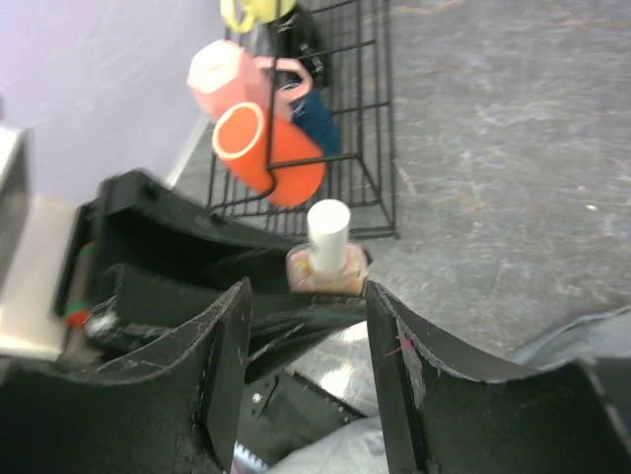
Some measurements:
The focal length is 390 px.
When packing items in order from the camera's right side to its left side, would the gripper be packed after the orange cup @ (240, 135)?
Answer:
no
Turning the picture a quarter turn clockwise, is the pink cup @ (227, 76) then below or above the white cap @ (329, 214)?
Answer:
above
If someone said the pink cup @ (227, 76) is farther from the camera than the white cap @ (329, 214), would they be right or wrong?
Answer:
right
Pulled directly away from the camera, would the white cap @ (329, 214) lead the way ahead of the pink cup @ (227, 76)?
Answer:
no
If a card slides sideways across the lens and the white cap @ (329, 214) is still visible after the pink cup @ (227, 76) is hidden, which side did the card come from, right or left?
Answer:
left
